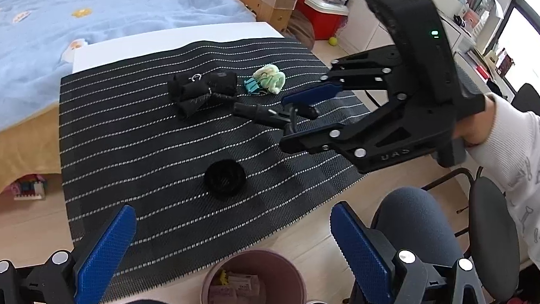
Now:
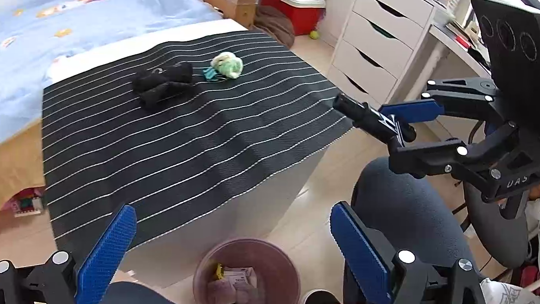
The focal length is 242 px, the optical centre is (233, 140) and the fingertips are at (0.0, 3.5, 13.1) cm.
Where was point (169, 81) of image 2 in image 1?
[212, 93]
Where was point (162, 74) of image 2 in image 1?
[204, 83]
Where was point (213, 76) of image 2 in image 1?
[255, 89]
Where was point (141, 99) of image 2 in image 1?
[178, 107]
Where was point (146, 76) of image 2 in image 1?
[188, 83]
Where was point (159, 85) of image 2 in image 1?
[202, 95]
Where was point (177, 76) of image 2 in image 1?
[221, 87]
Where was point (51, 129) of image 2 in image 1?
[72, 127]
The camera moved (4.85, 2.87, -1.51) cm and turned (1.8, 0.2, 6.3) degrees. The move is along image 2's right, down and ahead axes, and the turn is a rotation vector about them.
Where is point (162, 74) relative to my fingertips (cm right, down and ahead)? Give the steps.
In image 1: (204, 83)
Lens distortion: too large to triangulate
Depth ≈ 27.8 cm
Right of the camera ≈ -8.6 cm
Down from the camera ≈ -7.9 cm
Offset = (right, down, depth) − fingertips = (-8.6, -7.9, 27.8) − (0.0, 3.5, 13.1) = (-8.6, -11.4, 14.7) cm
If I closed now, would that point be between the fingertips? no
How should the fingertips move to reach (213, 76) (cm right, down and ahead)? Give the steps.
In image 1: (255, 89)
Lens distortion: small
Corrected for the turn = (255, 89) rotated by (-1.8, -0.2, -6.3) degrees = (249, 95)
Disparity in x = 249 − 213 = 36 px
Pixels from centre = 249 − 233 = 16 px
Depth = (focal length × move right − pixels from centre × move ahead) ÷ disparity = (242 × 4.85 − 16 × (-1.51)) ÷ 36 = (1173.7 − (-24.16)) ÷ 36 = 1197.86 ÷ 36 = 33.3 cm
Right of the camera ≈ -2.8 cm
Down from the camera ≈ -9.0 cm
Offset = (right, down, depth) − fingertips = (-2.8, -9.0, 33.3) − (0.0, 3.5, 13.1) = (-2.8, -12.5, 20.2) cm
If I closed now, would that point be between the fingertips? no
